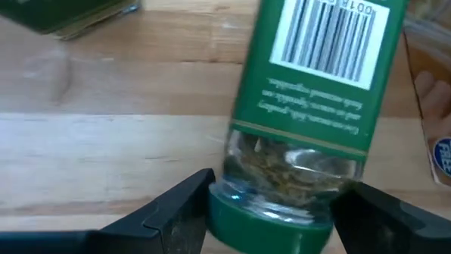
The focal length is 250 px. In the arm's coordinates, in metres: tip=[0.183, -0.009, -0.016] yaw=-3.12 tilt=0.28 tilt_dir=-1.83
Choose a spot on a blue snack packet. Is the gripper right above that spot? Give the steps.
Blue snack packet: at (447, 114)
Going straight down, the gripper lands at: (270, 179)
Error right in the image ≈ 0.075 m
Error up in the image ≈ 0.029 m
Image right, in the arm's axes = (cos(yaw), sin(yaw)) = (cos(-3.12), sin(-3.12)) = (-1.000, -0.022)
Image up, in the arm's axes = (-sin(yaw), cos(yaw)) = (0.022, -1.000)
Move = error right × image right + error up × image up = 0.075 × (-1.000, -0.022) + 0.029 × (0.022, -1.000) = (-0.074, -0.031) m
Target = tip + move = (0.183, -0.009) + (-0.074, -0.031) = (0.109, -0.040) m
Distance to move = √((-0.074)² + (-0.031)²) = 0.080 m
Lined up (within 0.02 m)? 0.080 ≥ 0.02, so no
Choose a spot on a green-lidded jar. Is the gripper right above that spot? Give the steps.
Green-lidded jar: at (291, 152)
Going straight down, the gripper lands at: (270, 179)
Error right in the image ≈ -0.002 m
Error up in the image ≈ 0.018 m
Image right, in the arm's axes = (cos(yaw), sin(yaw)) = (cos(-3.12), sin(-3.12)) = (-1.000, -0.022)
Image up, in the arm's axes = (-sin(yaw), cos(yaw)) = (0.022, -1.000)
Move = error right × image right + error up × image up = -0.002 × (-1.000, -0.022) + 0.018 × (0.022, -1.000) = (0.002, -0.018) m
Target = tip + move = (0.183, -0.009) + (0.002, -0.018) = (0.185, -0.027) m
Distance to move = √(0.002² + (-0.018)²) = 0.018 m
Lined up (within 0.02 m)? 0.018 < 0.02, so yes
